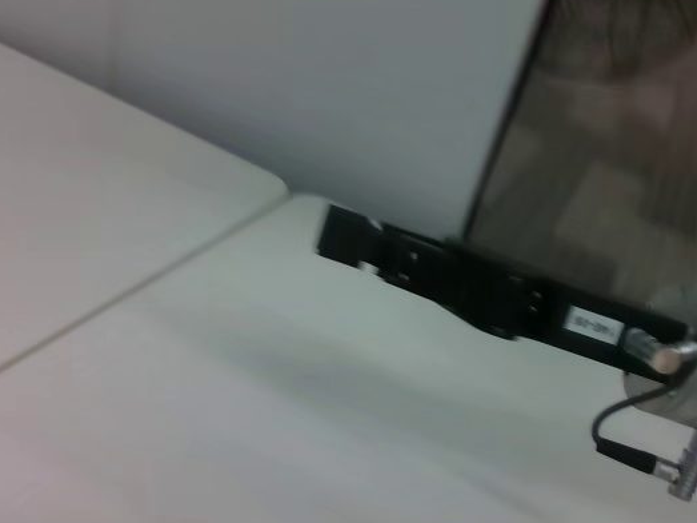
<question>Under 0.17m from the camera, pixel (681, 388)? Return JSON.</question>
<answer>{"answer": false}</answer>
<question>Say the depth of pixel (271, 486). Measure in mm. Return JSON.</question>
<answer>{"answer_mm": 434}</answer>
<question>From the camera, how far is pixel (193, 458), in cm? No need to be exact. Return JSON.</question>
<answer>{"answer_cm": 44}</answer>
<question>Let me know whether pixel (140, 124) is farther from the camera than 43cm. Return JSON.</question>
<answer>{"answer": true}</answer>
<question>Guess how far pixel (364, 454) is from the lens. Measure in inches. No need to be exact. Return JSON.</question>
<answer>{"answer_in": 19}</answer>
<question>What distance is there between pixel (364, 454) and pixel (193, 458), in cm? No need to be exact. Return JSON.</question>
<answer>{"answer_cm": 10}</answer>
